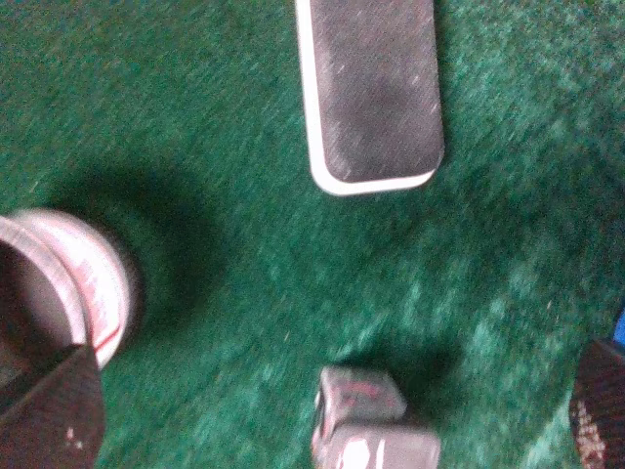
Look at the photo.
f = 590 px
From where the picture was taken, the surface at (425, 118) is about 266 mm away.
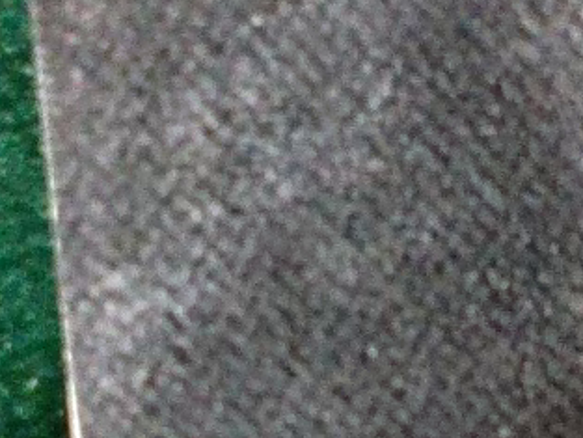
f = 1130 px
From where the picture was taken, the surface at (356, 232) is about 90 mm away.
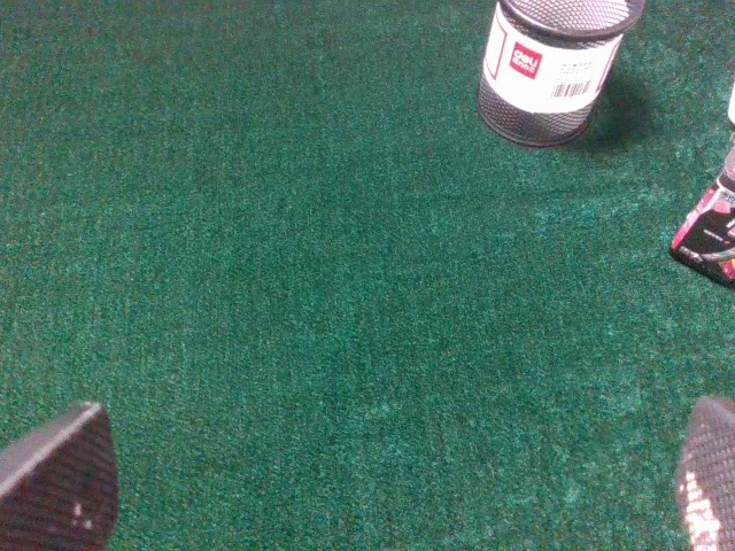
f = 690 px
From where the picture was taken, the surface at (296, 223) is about 440 mm away.
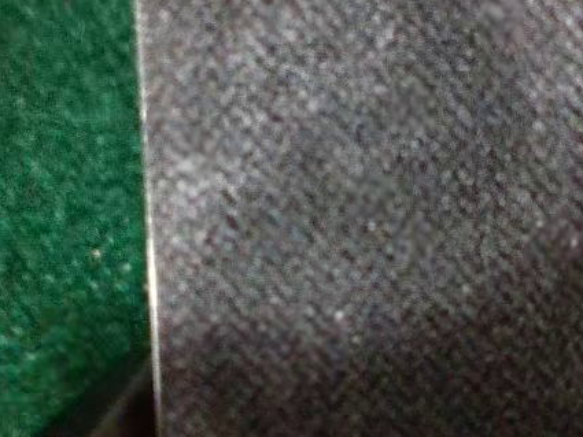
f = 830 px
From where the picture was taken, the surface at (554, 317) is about 91 mm away.
